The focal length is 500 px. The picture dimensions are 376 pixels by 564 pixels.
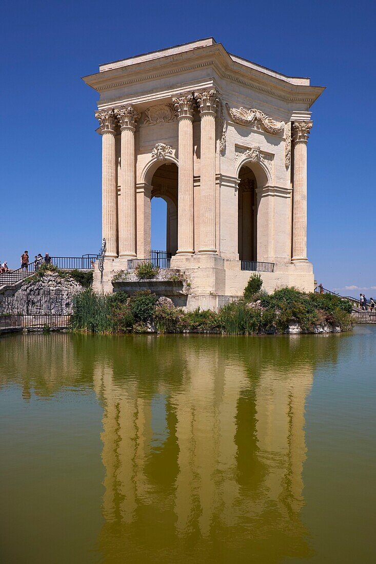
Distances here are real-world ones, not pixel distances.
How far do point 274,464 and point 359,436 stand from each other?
1.66m

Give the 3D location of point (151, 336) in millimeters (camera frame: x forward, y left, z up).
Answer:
(22281, 1656, -2426)

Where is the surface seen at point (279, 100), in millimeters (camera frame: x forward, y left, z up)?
(28766, -5315, 10496)

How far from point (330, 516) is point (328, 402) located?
4.30 m

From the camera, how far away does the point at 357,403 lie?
8297mm

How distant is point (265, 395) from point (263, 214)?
21316 mm

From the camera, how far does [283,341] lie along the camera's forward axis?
1945 cm

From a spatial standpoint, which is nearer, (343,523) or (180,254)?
(343,523)

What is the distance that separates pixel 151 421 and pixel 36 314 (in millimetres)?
19475

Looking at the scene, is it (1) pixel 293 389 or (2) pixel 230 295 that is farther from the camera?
(2) pixel 230 295

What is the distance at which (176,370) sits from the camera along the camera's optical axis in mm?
11586

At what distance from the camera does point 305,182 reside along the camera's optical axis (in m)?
29.4

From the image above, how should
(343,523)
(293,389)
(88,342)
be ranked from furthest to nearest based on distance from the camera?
(88,342), (293,389), (343,523)

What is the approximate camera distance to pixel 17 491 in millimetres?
4773

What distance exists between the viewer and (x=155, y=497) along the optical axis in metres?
4.64

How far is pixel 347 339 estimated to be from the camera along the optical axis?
2064 cm

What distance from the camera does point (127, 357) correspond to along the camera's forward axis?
14234 millimetres

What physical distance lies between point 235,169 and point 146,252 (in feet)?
22.1

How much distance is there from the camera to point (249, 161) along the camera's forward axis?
2781cm

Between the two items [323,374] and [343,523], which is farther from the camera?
[323,374]

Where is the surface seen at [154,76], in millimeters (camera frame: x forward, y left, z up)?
(26484, 1777, 10975)

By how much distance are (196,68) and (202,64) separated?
1.40 feet

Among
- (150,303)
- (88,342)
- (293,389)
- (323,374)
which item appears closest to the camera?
(293,389)
